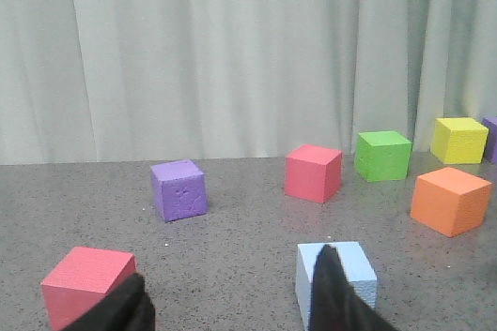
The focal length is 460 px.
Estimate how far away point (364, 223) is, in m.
0.596
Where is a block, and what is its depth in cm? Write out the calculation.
Location: (451, 197)
Edge pixels: (415, 189), (483, 214)
Size in the image = sqrt((483 - 415)^2 + (214 - 189)^2) = 72 px
Actual size: about 8.7 cm
Depth = focal length * actual size / size in the image = 460 * 8.7 / 72 = 55.6 cm
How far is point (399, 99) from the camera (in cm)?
77.0
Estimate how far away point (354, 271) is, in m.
0.406
